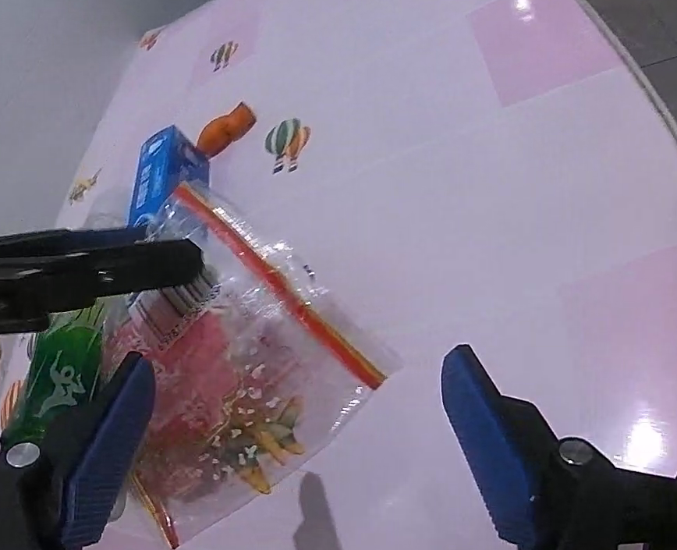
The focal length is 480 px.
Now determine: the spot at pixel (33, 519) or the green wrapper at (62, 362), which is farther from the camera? Of the pair the spot at pixel (33, 519) and the green wrapper at (62, 362), the one farther out is the green wrapper at (62, 362).
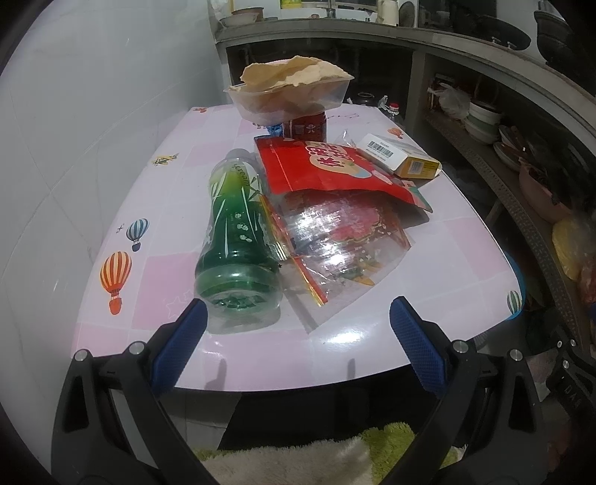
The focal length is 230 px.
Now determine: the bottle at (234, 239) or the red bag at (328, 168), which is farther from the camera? Of the pair the bottle at (234, 239) and the red bag at (328, 168), the one farther out is the red bag.
